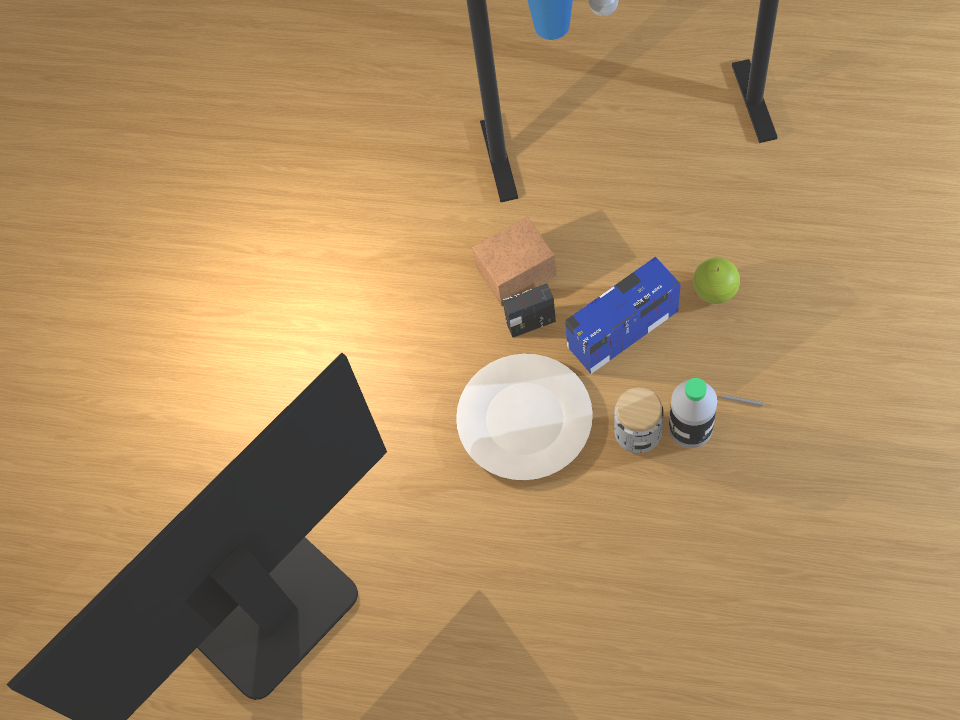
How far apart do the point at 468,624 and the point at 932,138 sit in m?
1.083

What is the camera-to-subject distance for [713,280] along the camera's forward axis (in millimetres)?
2110

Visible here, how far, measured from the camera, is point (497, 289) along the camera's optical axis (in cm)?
215.2

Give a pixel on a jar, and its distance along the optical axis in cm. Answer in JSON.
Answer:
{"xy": [638, 420], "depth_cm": 198.9}

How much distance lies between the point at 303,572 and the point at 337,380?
1.468ft

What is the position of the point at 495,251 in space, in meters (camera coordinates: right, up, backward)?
(0.024, 0.168, -2.155)

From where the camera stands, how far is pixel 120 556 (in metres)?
2.079

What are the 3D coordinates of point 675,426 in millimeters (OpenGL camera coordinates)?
(285, -97, -2024)

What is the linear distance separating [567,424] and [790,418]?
332 mm

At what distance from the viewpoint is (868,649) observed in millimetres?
1924

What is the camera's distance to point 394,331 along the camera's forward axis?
219.3 centimetres

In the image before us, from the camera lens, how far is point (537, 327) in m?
2.168

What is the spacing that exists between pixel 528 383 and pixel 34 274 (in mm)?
846

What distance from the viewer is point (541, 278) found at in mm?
2186

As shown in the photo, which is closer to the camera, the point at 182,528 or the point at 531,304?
the point at 182,528

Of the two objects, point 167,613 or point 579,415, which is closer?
point 167,613

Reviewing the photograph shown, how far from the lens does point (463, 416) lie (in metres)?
2.108

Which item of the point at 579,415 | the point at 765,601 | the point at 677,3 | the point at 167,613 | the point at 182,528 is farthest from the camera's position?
the point at 677,3
